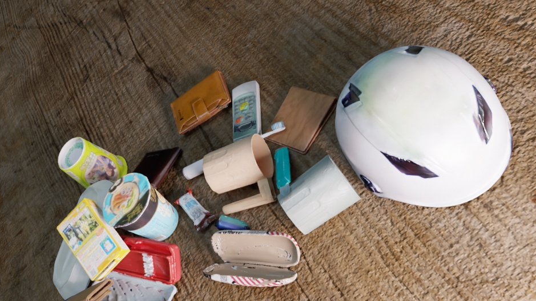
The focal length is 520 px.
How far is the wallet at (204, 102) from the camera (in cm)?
110.2
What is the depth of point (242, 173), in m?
0.899
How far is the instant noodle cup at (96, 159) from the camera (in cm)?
115.0
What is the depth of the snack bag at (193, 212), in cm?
99.7
